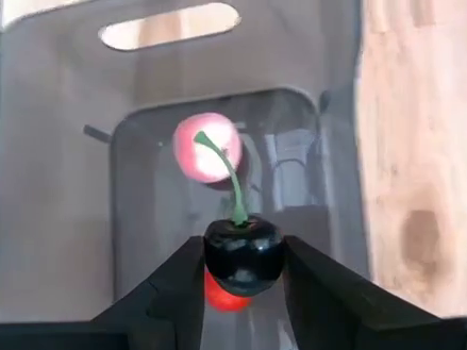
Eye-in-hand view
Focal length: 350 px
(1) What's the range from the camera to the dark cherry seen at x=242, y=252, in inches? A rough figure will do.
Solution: about 4 inches
